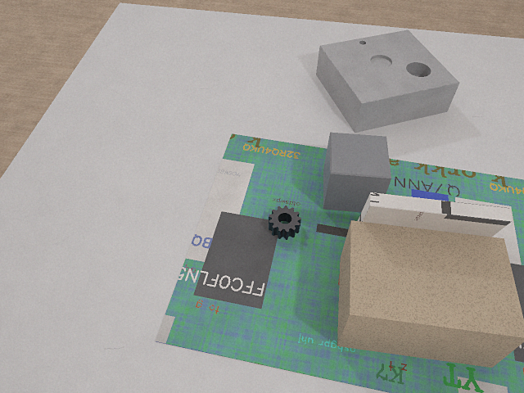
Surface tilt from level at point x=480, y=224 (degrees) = 76
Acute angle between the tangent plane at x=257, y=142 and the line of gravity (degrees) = 88
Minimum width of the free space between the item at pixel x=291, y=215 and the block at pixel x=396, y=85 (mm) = 139
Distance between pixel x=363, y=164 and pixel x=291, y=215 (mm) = 79
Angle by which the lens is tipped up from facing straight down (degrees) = 39
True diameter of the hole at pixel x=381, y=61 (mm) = 25
